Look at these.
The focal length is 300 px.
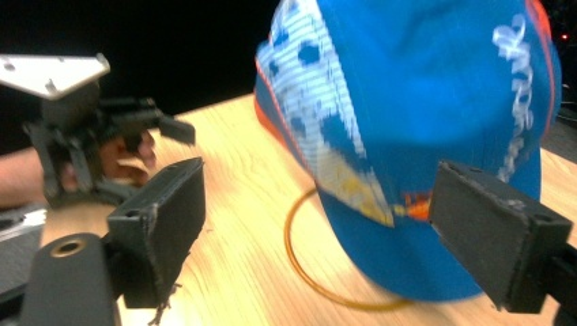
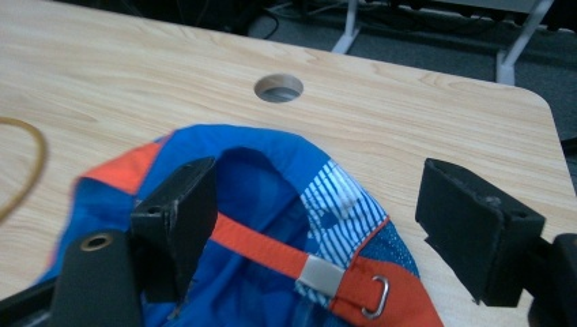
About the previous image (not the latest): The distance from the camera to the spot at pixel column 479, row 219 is 7.6 cm.
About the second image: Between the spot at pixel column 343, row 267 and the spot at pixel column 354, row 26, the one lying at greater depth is the spot at pixel column 354, row 26.
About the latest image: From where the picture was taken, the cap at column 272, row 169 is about 18.4 cm away.
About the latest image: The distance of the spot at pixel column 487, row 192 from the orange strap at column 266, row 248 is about 11.3 cm.
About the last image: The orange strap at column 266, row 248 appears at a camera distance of 16.1 cm.
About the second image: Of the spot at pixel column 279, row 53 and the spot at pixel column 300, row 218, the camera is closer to the spot at pixel column 300, row 218.
